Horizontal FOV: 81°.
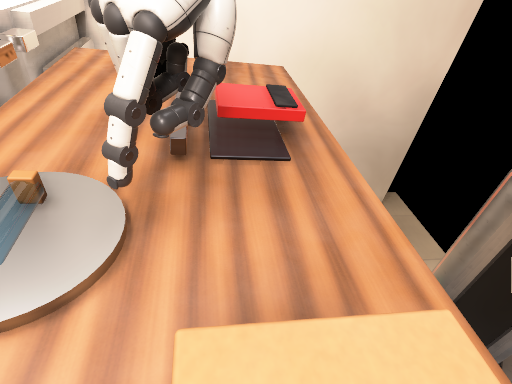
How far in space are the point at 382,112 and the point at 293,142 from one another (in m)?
1.04

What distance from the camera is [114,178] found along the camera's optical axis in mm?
253

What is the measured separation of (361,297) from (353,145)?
1253 mm

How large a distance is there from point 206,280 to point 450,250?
2.349ft

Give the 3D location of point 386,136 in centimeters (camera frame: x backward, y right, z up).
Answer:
(-140.6, 61.3, 26.1)

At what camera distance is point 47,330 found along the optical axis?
0.660ft

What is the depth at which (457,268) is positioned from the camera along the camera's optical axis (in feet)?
2.25

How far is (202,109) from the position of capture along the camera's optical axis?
11.33 inches

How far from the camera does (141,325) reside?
0.21m

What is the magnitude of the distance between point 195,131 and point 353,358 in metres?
0.39

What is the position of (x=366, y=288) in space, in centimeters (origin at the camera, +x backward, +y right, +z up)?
(-26.2, 9.7, -8.4)

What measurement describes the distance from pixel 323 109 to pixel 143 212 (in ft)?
3.65

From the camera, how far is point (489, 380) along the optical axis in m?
0.11

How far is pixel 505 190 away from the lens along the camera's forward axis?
58.2cm

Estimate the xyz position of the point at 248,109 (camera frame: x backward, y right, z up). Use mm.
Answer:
(-408, -10, 112)

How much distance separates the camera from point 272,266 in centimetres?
26.7

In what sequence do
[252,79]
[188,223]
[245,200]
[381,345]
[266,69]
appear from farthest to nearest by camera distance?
[266,69] → [252,79] → [245,200] → [188,223] → [381,345]

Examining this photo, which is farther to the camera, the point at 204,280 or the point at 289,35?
the point at 289,35

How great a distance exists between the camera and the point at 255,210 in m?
0.32

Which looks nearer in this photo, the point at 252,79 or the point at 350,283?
the point at 350,283

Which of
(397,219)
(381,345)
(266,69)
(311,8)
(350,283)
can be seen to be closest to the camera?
(381,345)

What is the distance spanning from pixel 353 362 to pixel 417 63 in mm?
1384

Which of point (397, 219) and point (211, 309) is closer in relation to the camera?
point (211, 309)
